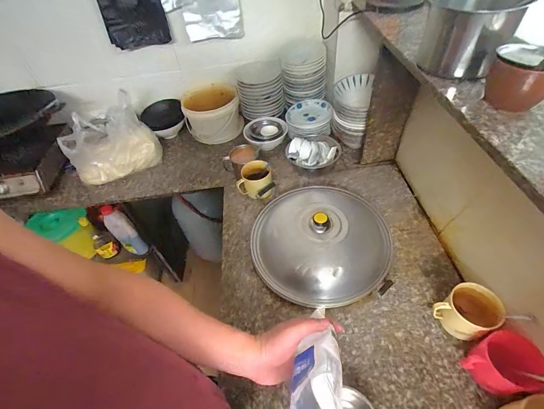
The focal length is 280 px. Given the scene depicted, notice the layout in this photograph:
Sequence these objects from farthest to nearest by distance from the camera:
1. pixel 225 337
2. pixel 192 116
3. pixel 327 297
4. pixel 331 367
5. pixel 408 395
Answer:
pixel 192 116
pixel 327 297
pixel 408 395
pixel 225 337
pixel 331 367

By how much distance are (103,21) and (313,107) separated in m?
0.84

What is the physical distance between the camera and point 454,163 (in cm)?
79.2

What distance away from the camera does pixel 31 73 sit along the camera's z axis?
119.8cm

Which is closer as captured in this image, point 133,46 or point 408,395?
point 408,395

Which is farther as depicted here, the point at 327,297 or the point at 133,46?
the point at 133,46

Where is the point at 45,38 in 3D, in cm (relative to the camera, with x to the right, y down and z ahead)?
(-90.9, -66.6, 113.5)

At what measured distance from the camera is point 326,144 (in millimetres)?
1030

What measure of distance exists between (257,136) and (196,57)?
0.44 m

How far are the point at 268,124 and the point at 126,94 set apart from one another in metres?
0.64

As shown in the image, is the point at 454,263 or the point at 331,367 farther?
the point at 454,263

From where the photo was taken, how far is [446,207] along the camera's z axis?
79.9 centimetres

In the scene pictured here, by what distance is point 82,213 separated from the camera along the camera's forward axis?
1153 millimetres

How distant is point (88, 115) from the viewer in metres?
1.25

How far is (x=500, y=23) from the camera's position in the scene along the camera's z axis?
443 mm

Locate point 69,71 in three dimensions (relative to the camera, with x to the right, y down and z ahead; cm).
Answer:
(-86.7, -56.5, 120.7)

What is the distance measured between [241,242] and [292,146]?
15.64 inches

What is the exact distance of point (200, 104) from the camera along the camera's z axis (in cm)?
130.5

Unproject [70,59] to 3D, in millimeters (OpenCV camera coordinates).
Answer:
(-840, -604, 1177)

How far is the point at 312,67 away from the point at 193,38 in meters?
0.48

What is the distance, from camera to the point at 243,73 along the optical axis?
123.3cm

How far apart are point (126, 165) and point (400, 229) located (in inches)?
38.72

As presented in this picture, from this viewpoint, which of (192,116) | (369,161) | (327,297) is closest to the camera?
(327,297)
